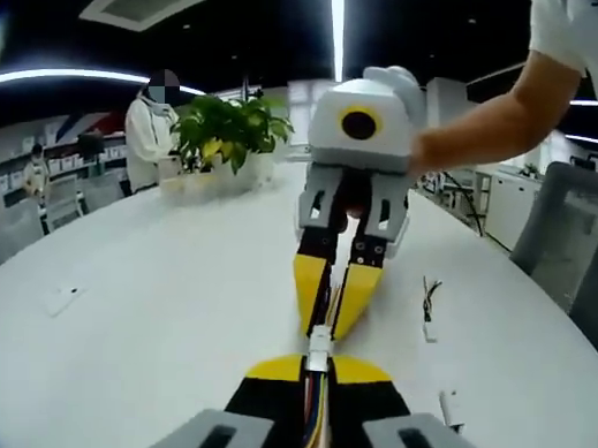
**Seen from the camera, which is farther off, the potted plant at pixel (232, 134) or the round white table at pixel (128, 302)?**
From the camera's viewpoint, the farther of the potted plant at pixel (232, 134) and the round white table at pixel (128, 302) is the potted plant.

**The spot at (145, 209) — depth (cm)?**
The spot at (145, 209) lies at roughly 64.6 cm from the camera.

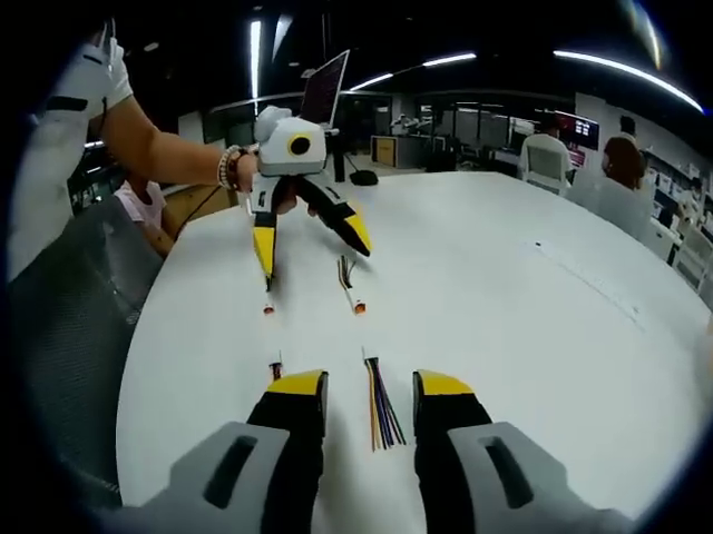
**Seen from the camera, which is farther off, the spot at (373, 104) or the laptop at pixel (324, 89)?**
From the camera's viewpoint, the farther of the spot at (373, 104) and the laptop at pixel (324, 89) is the spot at (373, 104).

**The spot at (462, 206) — depth (cm)?**
The spot at (462, 206) lies at roughly 45.9 cm from the camera.

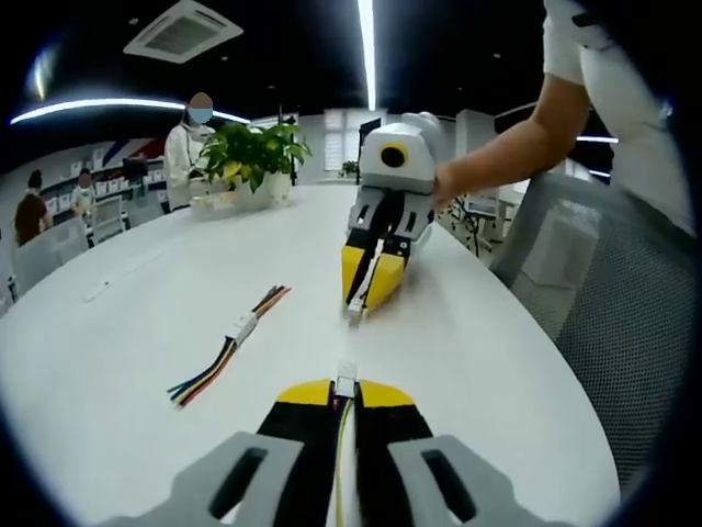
**Seen from the camera, which is farther off, the small white JST connector at pixel (347, 380) or the spot at (370, 86)?**
From the camera's viewpoint, the farther of the small white JST connector at pixel (347, 380) and the spot at (370, 86) is the spot at (370, 86).

**The spot at (297, 333) — depth (cm)?**
The spot at (297, 333) lies at roughly 17.4 cm from the camera.

